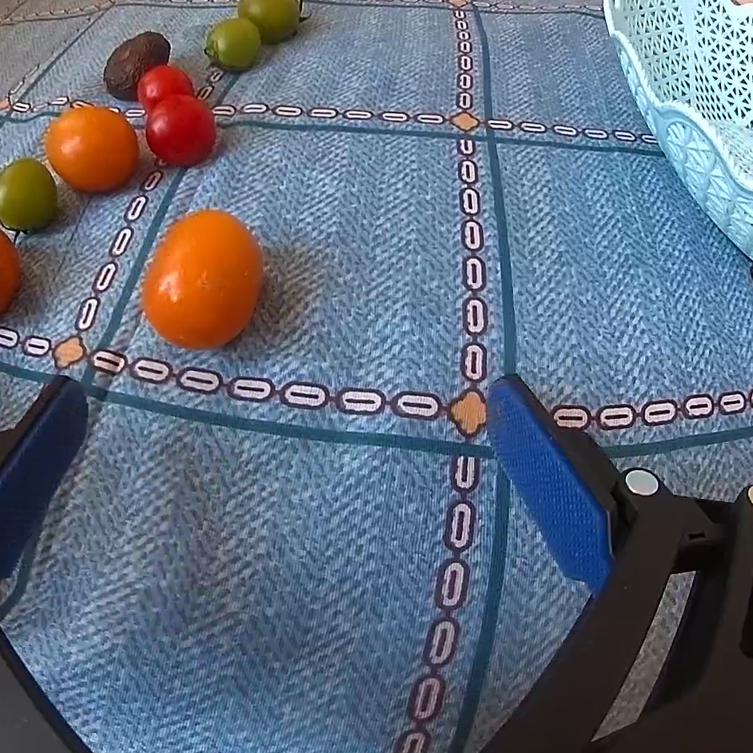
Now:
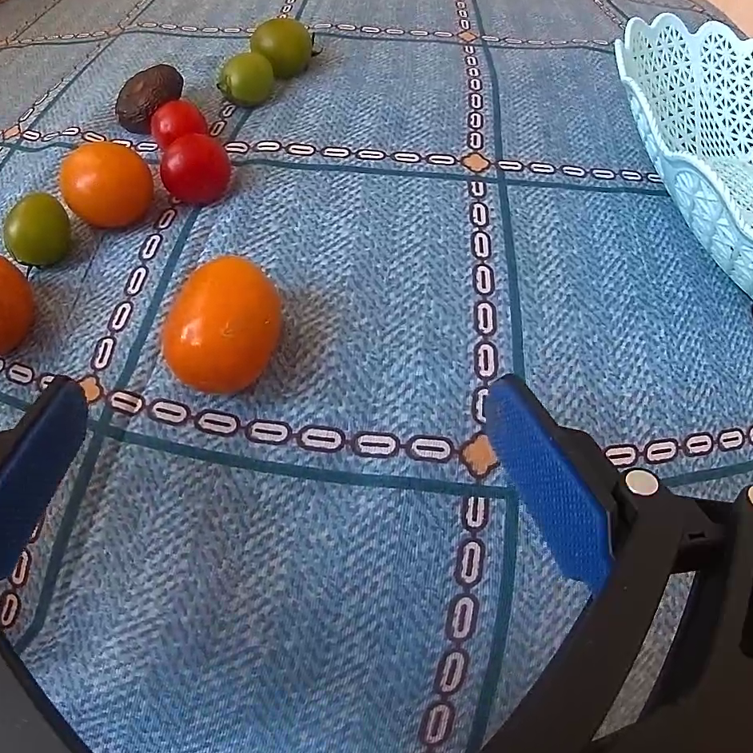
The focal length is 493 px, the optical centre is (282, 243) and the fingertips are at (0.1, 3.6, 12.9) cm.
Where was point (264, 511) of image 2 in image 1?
[245, 471]
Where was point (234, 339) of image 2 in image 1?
[212, 291]
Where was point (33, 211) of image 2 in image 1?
[20, 177]
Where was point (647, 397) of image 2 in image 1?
[643, 357]
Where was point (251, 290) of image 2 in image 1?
[231, 244]
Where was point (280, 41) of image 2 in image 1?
[267, 7]
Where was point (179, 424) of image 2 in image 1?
[161, 383]
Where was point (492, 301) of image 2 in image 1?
[482, 257]
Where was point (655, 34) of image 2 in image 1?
out of view
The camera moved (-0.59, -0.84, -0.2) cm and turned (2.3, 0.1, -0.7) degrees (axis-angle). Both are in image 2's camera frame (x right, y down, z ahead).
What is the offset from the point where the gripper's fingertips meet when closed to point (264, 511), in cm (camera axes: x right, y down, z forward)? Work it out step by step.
Match in image 1: (245, 471)
Lens distortion: significant, but it mostly cancels in the depth
Corrected for the turn = (245, 471) rotated by (-2.3, -0.1, 0.7) degrees = (240, 495)
Shift in x = 240 - 264 = -24 px
Pixels from centre = 240 - 282 = -42 px
Depth = (focal length * move right - pixels from centre * move ahead) / shift = (493 * (-0.59) - (-42) * (-0.2)) / (-24) = (-290.87 - 8.4) / (-24) = -299.27 / (-24) = 12.5 cm
Right of the camera ~ -0.5 cm
Down from the camera ~ 7.6 cm
From the fingertips = (right, down, depth) - fingertips = (-0.5, 7.6, 12.5) - (0.1, 3.6, 12.9) = (-0.6, 4.0, -0.4) cm
Between the fingers? no
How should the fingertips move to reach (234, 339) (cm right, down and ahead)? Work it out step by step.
Match in image 1: (212, 291)
Lens distortion: small
Corrected for the turn = (212, 291) rotated by (-2.3, -0.1, 0.7) degrees = (210, 310)
Shift in y = 310 - 339 = -29 px
Pixels from centre = 310 - 243 = 67 px
Depth = (focal length * move down - pixels from centre * move ahead) / shift = (493 * (-0.84) - 67 * (-0.2)) / (-29) = (-414.12 - (-13.4)) / (-29) = -400.72 / (-29) = 13.8 cm
Right of the camera = (x - centre x) * depth / focal length = (234 - 282) * 13.8 / 493 = -1.3 cm
Down from the camera = (y - centre y) * depth / focal length = (339 - 243) * 13.8 / 493 = 2.7 cm
From the fingertips = (right, down, depth) - fingertips = (-1.3, 2.7, 13.8) - (0.1, 3.6, 12.9) = (-1.4, -0.9, 0.9) cm
Between the fingers? maybe
